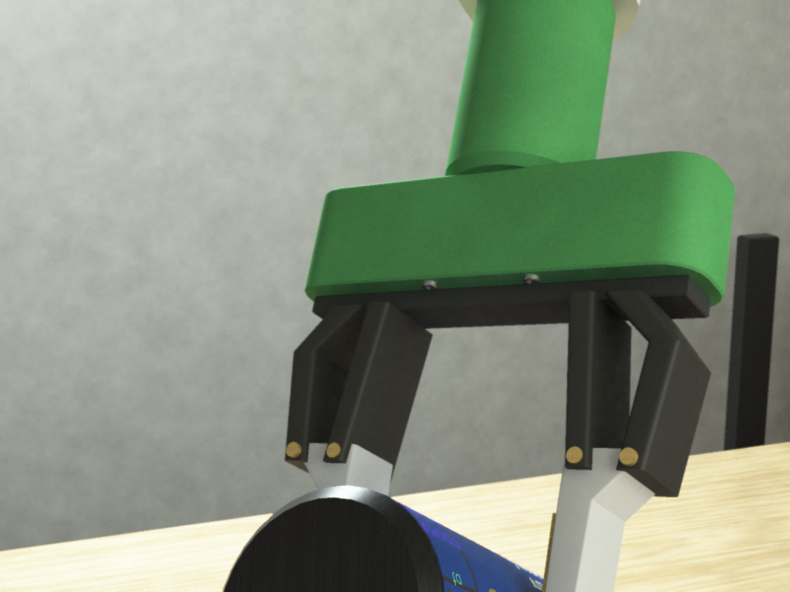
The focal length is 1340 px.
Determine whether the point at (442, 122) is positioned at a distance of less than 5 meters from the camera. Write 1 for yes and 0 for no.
1
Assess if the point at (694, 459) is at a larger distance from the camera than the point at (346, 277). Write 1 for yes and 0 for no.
1
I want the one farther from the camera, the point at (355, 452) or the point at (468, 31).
The point at (468, 31) is farther.
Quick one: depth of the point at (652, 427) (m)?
That's 0.34 meters.
